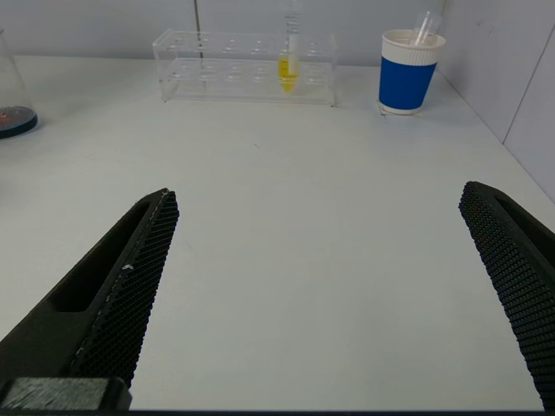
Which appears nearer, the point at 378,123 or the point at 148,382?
the point at 148,382

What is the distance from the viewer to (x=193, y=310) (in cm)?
25.5

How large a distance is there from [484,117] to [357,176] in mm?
235

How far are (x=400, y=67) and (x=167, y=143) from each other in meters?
0.294

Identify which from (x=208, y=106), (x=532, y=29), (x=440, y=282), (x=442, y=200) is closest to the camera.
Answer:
(x=440, y=282)

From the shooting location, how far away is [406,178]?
0.382m

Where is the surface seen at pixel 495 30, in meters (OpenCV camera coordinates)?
(0.274, -0.223, 0.464)

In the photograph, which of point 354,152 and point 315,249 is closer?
point 315,249

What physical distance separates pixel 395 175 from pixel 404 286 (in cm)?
14.9

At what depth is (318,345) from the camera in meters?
0.235

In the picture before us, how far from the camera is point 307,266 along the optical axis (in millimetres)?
287

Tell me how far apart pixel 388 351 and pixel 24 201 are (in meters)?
0.332

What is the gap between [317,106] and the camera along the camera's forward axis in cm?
51.5

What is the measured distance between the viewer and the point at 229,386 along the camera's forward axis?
0.215 metres

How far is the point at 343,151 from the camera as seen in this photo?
1.384 feet

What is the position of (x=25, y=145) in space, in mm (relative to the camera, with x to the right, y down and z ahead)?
(-278, -69, 423)

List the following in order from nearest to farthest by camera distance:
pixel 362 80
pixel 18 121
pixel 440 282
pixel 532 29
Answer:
pixel 440 282, pixel 532 29, pixel 18 121, pixel 362 80

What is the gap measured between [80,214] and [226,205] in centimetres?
12.7

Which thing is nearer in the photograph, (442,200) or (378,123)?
(442,200)

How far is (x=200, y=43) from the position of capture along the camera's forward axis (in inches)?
25.91

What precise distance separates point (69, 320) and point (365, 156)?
14.80 inches

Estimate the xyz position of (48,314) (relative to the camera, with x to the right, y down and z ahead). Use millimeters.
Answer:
(-46, 21, 77)

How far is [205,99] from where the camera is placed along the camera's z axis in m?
0.525
